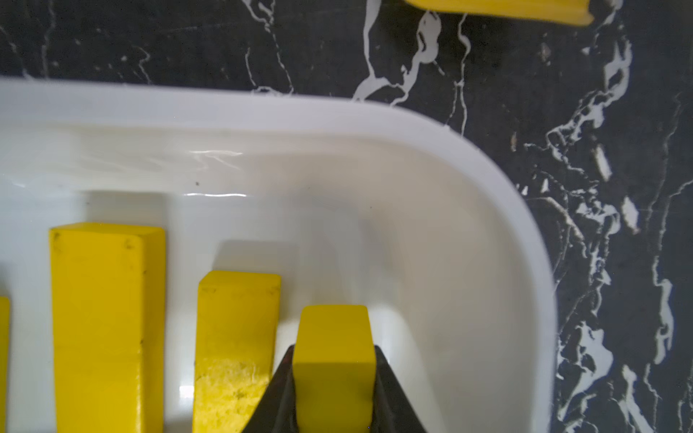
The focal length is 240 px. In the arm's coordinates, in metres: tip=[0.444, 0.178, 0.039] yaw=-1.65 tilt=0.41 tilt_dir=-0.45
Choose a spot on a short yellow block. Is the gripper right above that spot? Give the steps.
Short yellow block: pixel (334, 326)
Where the gripper would land: (337, 357)
Error right in the picture ≈ -0.002 m
Error up in the picture ≈ 0.016 m
Picture right, in the arm's axes = (cos(yaw), sin(yaw)) = (cos(-1.65), sin(-1.65)) = (-0.079, -0.997)
Picture up, in the arm's axes = (-sin(yaw), cos(yaw)) = (0.997, -0.079)
Move = error right × picture right + error up × picture up = -0.002 × (-0.079, -0.997) + 0.016 × (0.997, -0.079) = (0.016, 0.001) m
Target = tip + move = (0.444, 0.178) + (0.016, 0.001) = (0.460, 0.179) m
Length of the move = √(0.016² + 0.001²) = 0.016 m
Lined up (within 0.02 m)? 0.016 < 0.02, so yes
